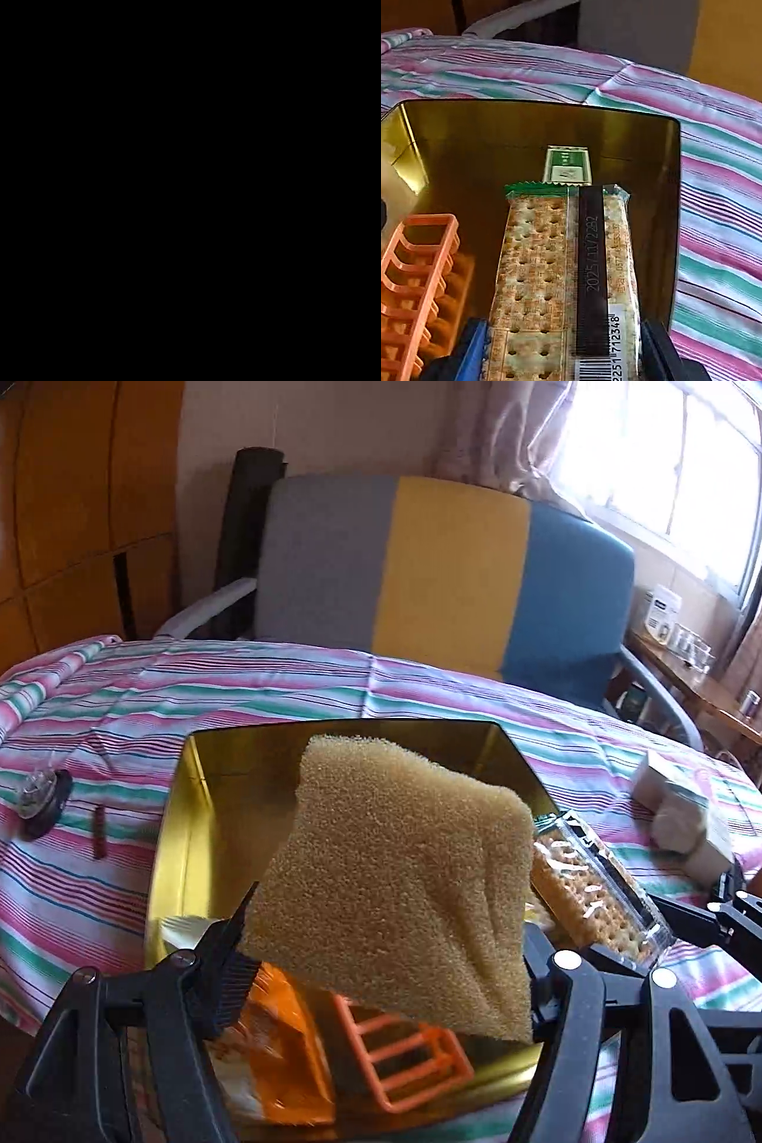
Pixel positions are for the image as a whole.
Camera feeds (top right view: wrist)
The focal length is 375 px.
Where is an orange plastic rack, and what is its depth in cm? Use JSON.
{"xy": [400, 306], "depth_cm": 21.5}
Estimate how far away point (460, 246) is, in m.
0.27
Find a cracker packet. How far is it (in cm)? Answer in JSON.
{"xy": [564, 288], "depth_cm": 13.0}
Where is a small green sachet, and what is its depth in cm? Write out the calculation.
Location: (567, 165)
Edge pixels: (545, 165), (590, 167)
Span in pixels = √((590 − 545)² + (167 − 165)²) = 45 px
Physical span ≈ 3.2 cm
Distance = focal length × physical span / span in pixels = 375 × 3.2 / 45 = 26.7 cm
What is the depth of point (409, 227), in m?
0.25
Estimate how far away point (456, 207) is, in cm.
29.7
